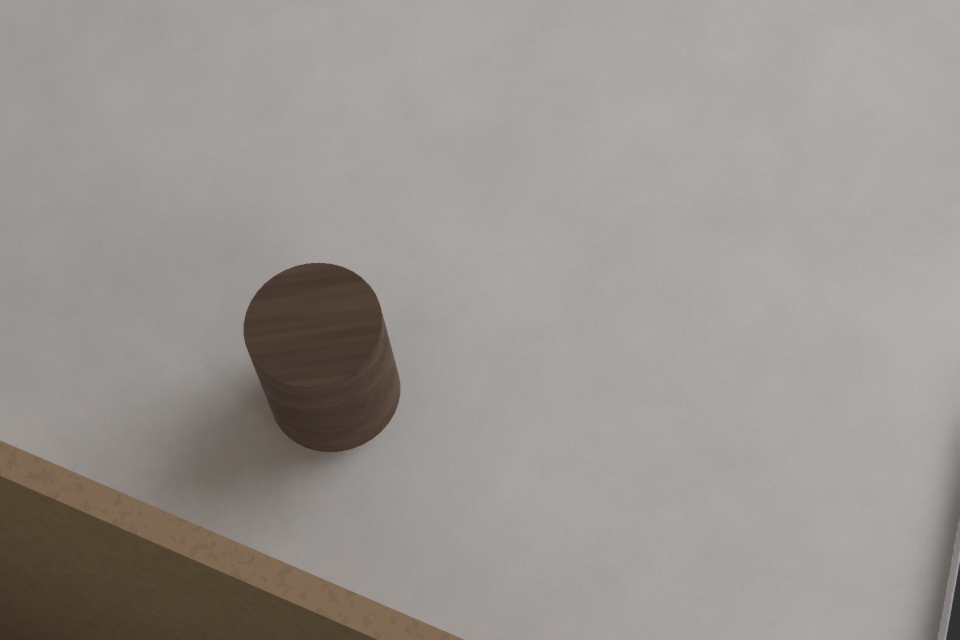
what is distance of the spot at column 16, row 627 to the camera
1. 91 centimeters
2. 26 centimeters
3. 39 centimeters
4. 60 centimeters

4. 60 centimeters

Could you work out the distance between the spot at column 295, row 323 and the spot at column 372, row 419?
1. 4 centimeters
2. 2 centimeters

1. 4 centimeters

Judging from the image, how far is the spot at column 16, row 627 from the cylinder located at column 323, row 356?
1. 5 centimeters
2. 11 centimeters

2. 11 centimeters

Give me the range from the camera to the cylinder located at column 323, row 356.
1. 114 centimeters
2. 61 centimeters

2. 61 centimeters

Find the distance between the spot at column 372, row 419 and the camera.
1. 35 centimeters
2. 117 centimeters
3. 64 centimeters

3. 64 centimeters

How far from the camera would you say the spot at column 578, row 453 is?
1. 64 centimeters
2. 30 centimeters
3. 139 centimeters
4. 14 centimeters

1. 64 centimeters

Find the distance between the spot at column 167, row 361 and the camera.
1. 259 centimeters
2. 67 centimeters
3. 34 centimeters
4. 132 centimeters

2. 67 centimeters

